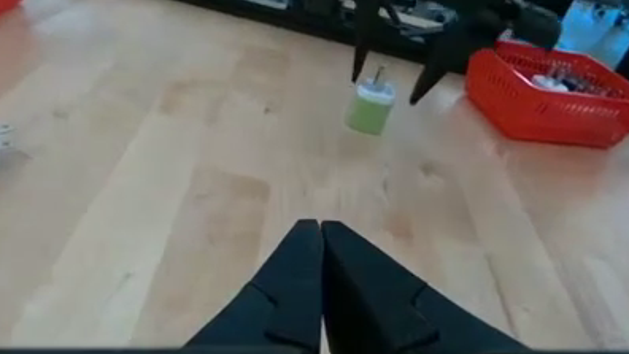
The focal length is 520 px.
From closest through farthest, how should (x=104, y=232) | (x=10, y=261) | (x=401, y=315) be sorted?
1. (x=401, y=315)
2. (x=10, y=261)
3. (x=104, y=232)

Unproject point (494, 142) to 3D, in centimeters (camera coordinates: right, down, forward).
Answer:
(15.7, -3.1, 46.5)

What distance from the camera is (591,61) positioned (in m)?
0.55

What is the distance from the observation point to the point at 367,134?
0.41 m

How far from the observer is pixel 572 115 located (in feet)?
1.53

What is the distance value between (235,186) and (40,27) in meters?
0.24

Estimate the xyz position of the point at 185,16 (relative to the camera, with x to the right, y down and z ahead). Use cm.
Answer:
(-13.3, -16.5, 51.1)

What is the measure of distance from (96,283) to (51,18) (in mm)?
305

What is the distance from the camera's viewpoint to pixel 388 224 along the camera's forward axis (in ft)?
1.07

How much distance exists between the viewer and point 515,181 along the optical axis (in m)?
0.42

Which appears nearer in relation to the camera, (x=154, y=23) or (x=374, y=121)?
(x=374, y=121)

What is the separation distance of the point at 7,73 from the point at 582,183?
45.6 cm

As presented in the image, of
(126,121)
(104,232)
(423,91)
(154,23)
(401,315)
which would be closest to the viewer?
(401,315)

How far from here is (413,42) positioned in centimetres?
56.8

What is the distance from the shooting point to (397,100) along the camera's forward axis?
48.2 centimetres

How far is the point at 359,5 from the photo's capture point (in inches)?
14.32

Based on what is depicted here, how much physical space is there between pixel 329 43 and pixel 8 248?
401 mm

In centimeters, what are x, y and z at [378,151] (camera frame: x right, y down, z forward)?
(4.8, -2.0, 39.8)

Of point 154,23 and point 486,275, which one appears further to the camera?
point 154,23

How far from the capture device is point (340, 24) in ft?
1.83

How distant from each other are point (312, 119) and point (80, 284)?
23.0 cm

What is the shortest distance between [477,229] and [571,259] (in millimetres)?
63

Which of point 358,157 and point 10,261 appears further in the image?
point 358,157
